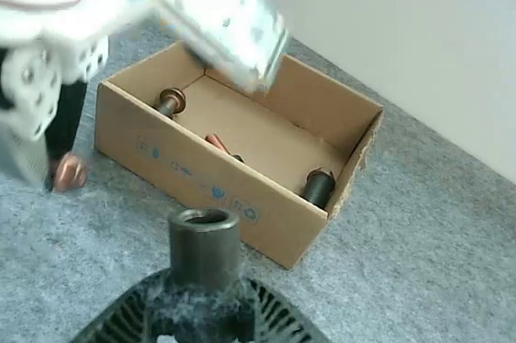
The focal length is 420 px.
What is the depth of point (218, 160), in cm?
22.8
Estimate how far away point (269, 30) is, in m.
0.129
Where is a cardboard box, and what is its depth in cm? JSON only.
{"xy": [202, 178], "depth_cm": 24.1}
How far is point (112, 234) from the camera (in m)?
0.238
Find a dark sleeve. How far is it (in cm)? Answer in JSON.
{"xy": [202, 249], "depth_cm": 10.0}
